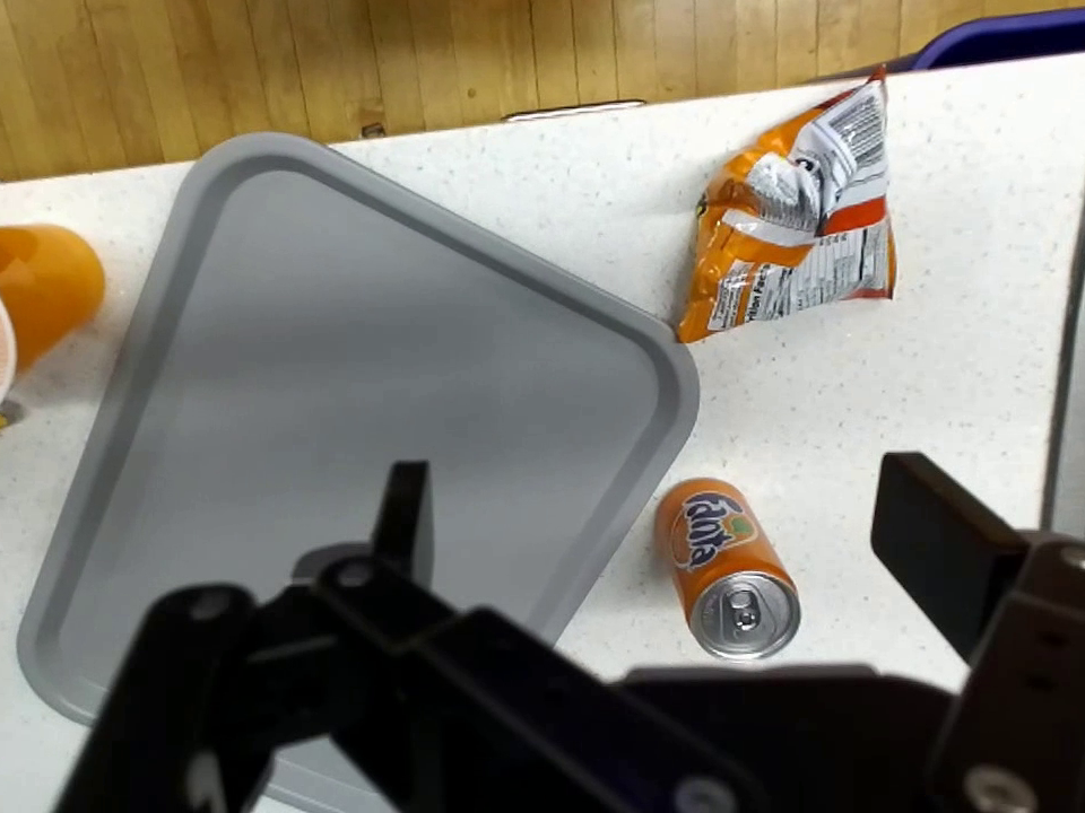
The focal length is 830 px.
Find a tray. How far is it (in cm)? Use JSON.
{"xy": [311, 395], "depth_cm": 47.9}
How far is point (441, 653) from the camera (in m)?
0.090
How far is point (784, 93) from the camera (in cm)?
41.9
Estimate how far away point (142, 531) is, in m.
0.513
